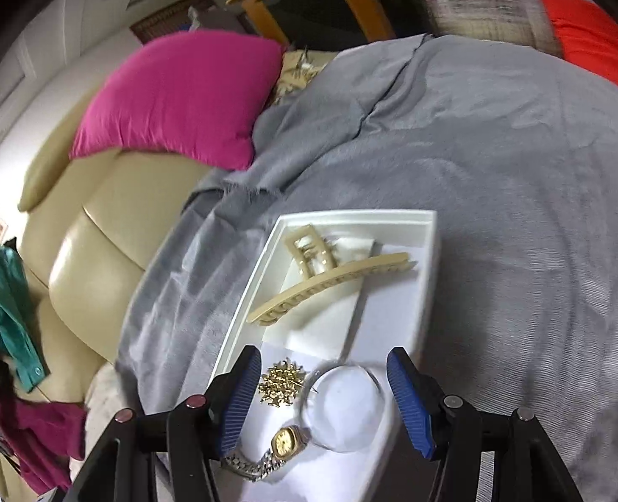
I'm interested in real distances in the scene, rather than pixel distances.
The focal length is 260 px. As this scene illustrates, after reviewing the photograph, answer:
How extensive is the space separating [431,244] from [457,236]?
0.059m

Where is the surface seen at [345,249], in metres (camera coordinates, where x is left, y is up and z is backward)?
(-0.030, 0.001, -0.210)

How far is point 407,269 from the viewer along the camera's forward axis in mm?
177

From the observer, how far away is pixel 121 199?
1.253 feet

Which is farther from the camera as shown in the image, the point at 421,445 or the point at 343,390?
the point at 343,390

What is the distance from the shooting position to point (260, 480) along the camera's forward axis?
0.138 m

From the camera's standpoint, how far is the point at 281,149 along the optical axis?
1.216 ft

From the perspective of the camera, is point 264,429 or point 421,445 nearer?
point 421,445

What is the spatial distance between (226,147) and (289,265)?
24.6cm

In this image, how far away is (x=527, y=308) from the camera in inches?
4.86

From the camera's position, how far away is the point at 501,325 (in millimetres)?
129

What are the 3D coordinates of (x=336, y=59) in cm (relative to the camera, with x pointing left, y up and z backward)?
(-4.5, 36.1, -39.0)

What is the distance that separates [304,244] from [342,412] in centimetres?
12.2

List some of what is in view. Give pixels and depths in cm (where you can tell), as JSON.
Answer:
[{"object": "watch", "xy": [275, 447], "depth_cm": 14.3}, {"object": "beige sofa", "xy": [88, 238]}, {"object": "tray", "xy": [427, 280], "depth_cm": 13.4}, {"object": "pink cushion", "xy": [182, 98], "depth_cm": 33.6}, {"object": "grey cloth", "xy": [508, 238], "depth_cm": 15.8}, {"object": "disc", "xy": [343, 407], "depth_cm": 14.7}]

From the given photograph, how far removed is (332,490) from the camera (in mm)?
114

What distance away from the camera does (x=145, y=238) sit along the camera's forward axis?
1.274ft

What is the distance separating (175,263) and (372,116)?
1.267 feet

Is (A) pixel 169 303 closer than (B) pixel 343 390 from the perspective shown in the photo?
No
